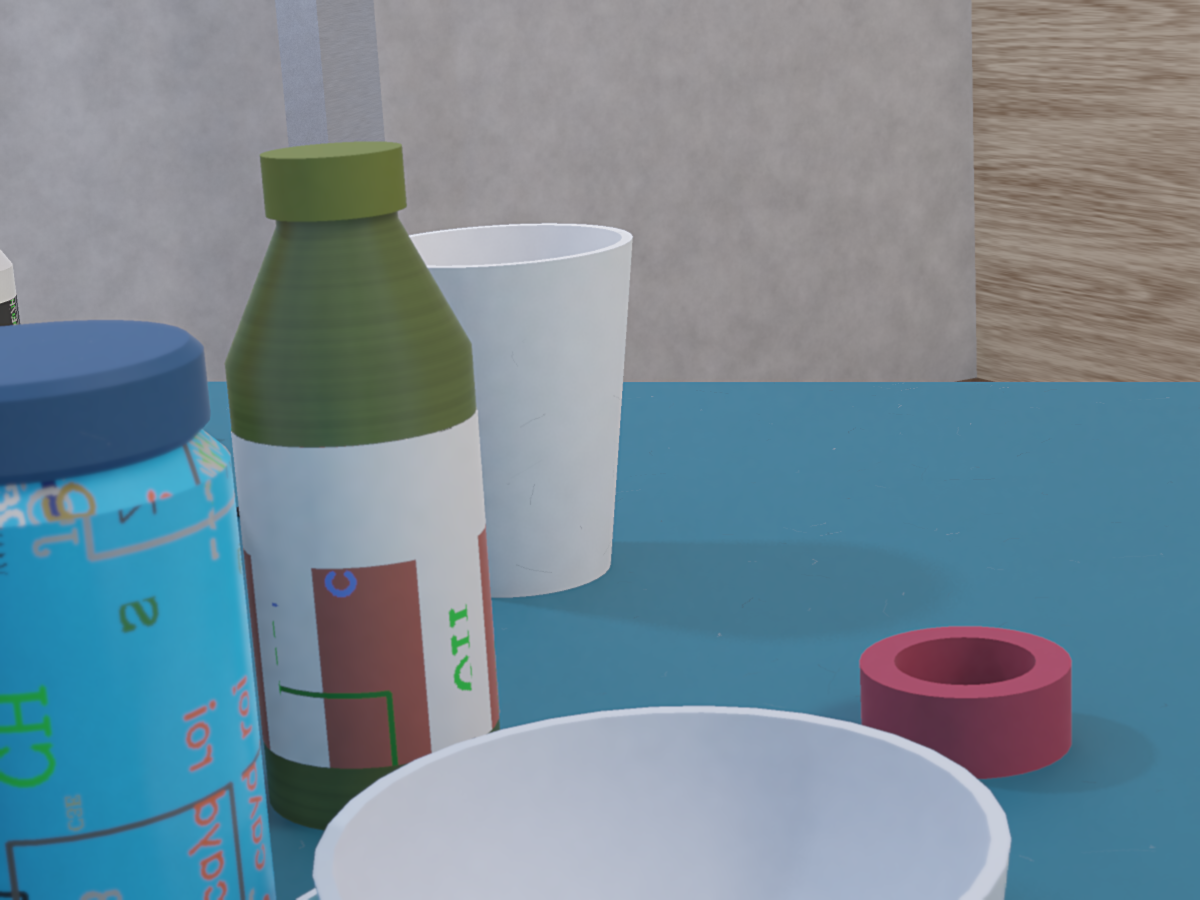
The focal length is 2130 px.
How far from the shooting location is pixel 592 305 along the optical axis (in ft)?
1.949

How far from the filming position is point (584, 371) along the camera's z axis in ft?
1.964

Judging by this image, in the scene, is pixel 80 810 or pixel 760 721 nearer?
pixel 80 810

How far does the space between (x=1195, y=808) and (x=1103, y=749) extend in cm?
3.6

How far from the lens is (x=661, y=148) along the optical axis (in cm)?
341.6

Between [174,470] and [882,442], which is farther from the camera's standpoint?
[882,442]

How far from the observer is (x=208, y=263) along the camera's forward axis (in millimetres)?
3078

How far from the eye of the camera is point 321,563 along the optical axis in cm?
44.5

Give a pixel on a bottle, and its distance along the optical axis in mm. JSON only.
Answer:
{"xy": [357, 488], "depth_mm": 440}

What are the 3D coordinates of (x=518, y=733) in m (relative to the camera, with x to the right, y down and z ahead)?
(-0.015, 0.052, 0.391)

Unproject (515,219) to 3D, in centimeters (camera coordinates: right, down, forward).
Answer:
(-13.1, -35.9, 331.0)

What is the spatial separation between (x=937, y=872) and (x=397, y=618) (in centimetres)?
13.7

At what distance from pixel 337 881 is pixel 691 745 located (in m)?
0.082

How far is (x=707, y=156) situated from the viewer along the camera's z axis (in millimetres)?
3462

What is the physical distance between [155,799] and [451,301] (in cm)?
27.5

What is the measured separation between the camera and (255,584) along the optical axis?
1.503 feet

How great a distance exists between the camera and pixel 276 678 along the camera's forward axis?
1.506 ft
